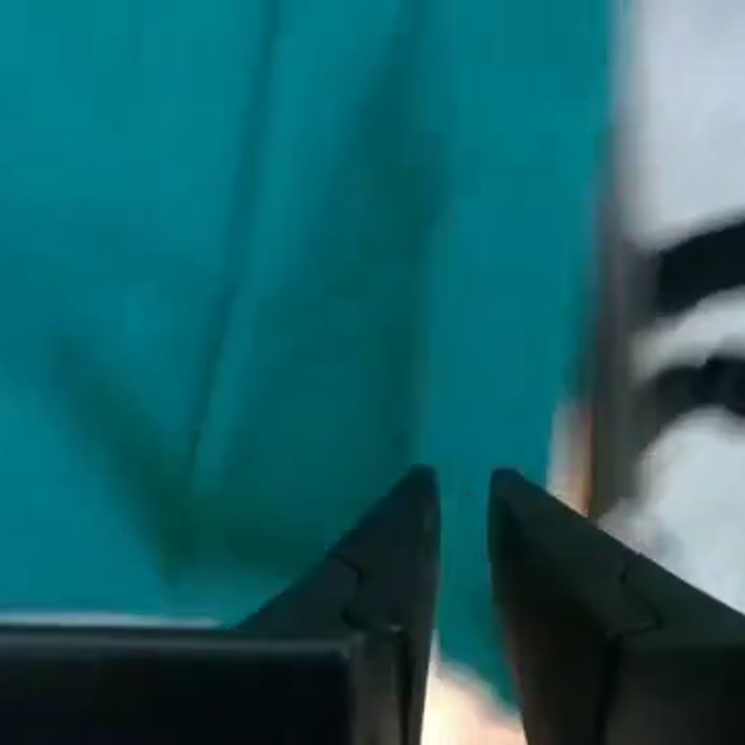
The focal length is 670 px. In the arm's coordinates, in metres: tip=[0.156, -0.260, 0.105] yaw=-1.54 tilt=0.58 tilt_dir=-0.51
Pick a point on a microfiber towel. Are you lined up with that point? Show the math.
Microfiber towel: pixel (164, 245)
Where the gripper would land: (316, 486)
Error right in the picture ~ -0.051 m
Error up in the picture ~ 0.078 m
Picture right, in the arm's axes = (cos(yaw), sin(yaw)) = (cos(-1.54), sin(-1.54)) = (0.031, -1.000)
Picture up, in the arm's axes = (-sin(yaw), cos(yaw)) = (1.000, 0.031)
Move = error right * picture right + error up * picture up = -0.051 * (0.031, -1.000) + 0.078 * (1.000, 0.031) = (0.076, 0.053) m
Target = tip + move = (0.156, -0.260) + (0.076, 0.053) = (0.232, -0.207) m
Distance to move = sqrt(0.076**2 + 0.053**2) = 0.093 m
Lined up (within 0.02 m)? 0.093 >= 0.02, so no
